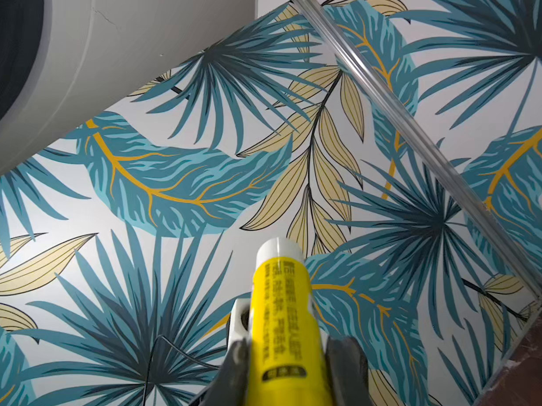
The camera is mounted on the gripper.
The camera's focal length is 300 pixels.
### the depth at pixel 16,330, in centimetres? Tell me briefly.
The depth of pixel 16,330 is 56.9 centimetres.

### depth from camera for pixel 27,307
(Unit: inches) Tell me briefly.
From the lens, pixel 27,307 is about 22.6 inches away.

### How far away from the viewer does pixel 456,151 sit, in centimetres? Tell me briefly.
Pixel 456,151 is at a depth of 67.7 centimetres.

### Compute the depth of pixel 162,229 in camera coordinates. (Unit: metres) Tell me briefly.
Pixel 162,229 appears at a camera distance of 0.621 metres.

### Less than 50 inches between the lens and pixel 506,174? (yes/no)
yes

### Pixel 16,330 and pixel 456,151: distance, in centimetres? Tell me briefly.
From pixel 16,330 to pixel 456,151 it is 96.1 centimetres.

